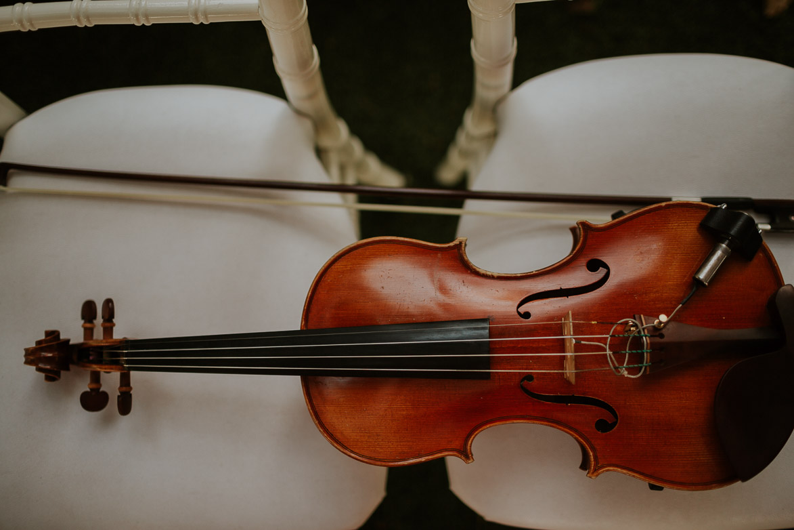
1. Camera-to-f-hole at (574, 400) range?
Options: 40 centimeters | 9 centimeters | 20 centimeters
40 centimeters
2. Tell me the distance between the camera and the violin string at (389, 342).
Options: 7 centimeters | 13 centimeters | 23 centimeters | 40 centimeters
40 centimeters
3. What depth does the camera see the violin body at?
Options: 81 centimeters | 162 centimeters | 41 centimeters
41 centimeters
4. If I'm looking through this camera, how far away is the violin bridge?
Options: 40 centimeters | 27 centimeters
40 centimeters
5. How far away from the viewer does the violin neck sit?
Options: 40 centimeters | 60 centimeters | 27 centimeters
40 centimeters
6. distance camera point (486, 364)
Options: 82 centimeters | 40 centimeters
40 centimeters
